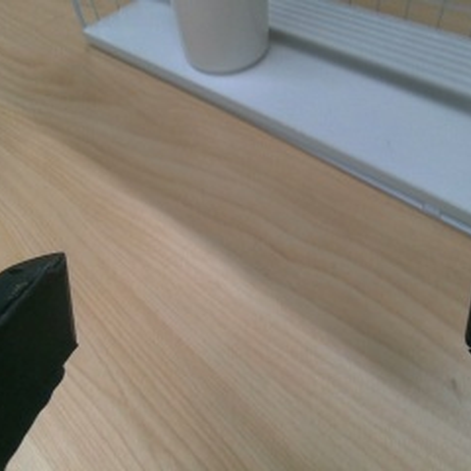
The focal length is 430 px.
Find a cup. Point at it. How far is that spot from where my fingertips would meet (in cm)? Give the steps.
Where the fingertips would meet: at (264, 260), depth ~ 11.2 cm
Cup: at (220, 34), depth ~ 28.4 cm
Ahead = object depth - fingertip depth = 28.4 - 11.2 = 17.2 cm
Right of the fingertips ~ -1.6 cm
Down from the fingertips ~ -14.1 cm
Distance = sqrt(ahead**2 + right**2 + down**2) = sqrt(17.2**2 + (-1.6)**2 + (-14.1)**2) = 22.3 cm
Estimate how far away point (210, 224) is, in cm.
23.7
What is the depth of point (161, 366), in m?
0.19
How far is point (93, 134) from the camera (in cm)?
29.7
